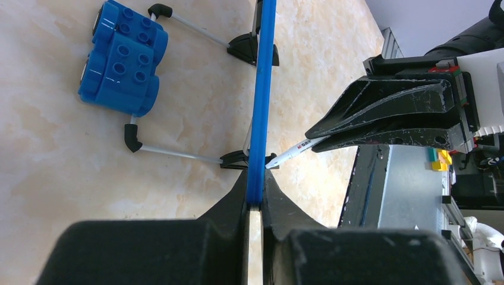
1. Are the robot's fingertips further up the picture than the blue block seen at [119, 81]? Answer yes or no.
No.
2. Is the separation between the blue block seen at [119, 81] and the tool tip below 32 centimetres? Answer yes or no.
yes
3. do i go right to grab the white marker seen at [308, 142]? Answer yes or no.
yes
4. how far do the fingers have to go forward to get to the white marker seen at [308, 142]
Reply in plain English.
The approach-axis offset between the TCP and the white marker seen at [308, 142] is 8.8 centimetres.
